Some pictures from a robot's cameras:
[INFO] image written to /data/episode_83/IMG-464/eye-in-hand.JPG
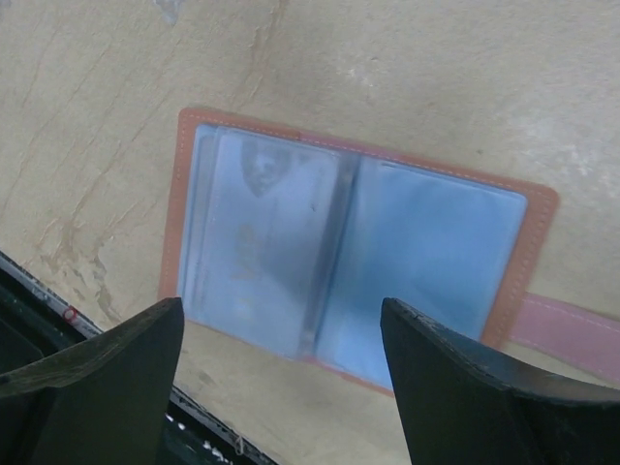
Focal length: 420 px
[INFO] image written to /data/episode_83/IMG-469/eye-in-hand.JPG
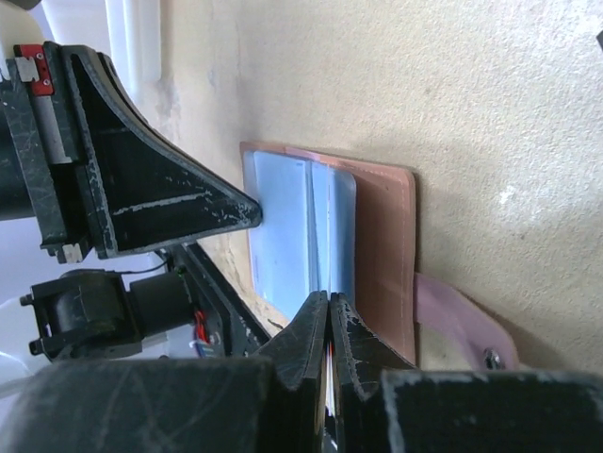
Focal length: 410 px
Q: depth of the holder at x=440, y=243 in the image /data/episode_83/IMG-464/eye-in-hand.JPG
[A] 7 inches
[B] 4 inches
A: A
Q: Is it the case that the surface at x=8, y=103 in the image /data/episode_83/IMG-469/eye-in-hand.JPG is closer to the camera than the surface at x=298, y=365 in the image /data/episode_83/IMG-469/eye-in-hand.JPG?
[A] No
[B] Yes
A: A
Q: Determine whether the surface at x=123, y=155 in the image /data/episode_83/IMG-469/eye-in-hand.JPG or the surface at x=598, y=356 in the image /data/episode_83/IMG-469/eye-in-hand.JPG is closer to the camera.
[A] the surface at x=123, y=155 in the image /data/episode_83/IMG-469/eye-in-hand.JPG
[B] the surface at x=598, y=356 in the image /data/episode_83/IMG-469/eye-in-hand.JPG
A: B
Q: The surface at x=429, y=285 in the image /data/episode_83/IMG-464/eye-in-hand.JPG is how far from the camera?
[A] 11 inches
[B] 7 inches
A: B
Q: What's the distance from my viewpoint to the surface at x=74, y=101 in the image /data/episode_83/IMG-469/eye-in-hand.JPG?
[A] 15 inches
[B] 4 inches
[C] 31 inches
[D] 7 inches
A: D
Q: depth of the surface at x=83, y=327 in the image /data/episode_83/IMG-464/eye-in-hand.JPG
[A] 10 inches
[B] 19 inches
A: A
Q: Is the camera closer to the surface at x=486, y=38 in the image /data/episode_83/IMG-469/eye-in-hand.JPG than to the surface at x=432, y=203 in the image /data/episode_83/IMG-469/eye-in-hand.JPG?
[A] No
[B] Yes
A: B
